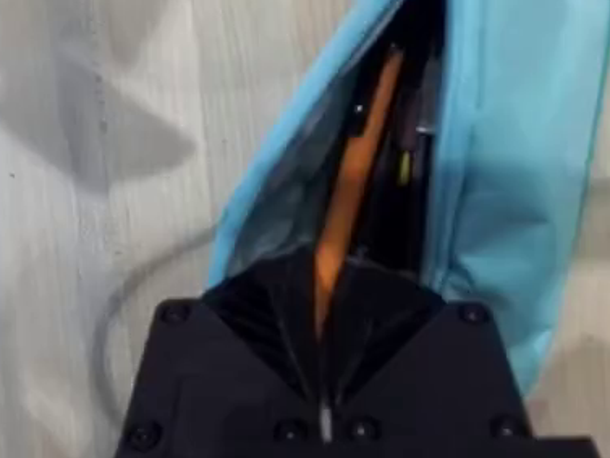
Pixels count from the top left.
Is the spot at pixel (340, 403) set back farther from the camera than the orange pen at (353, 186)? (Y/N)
N
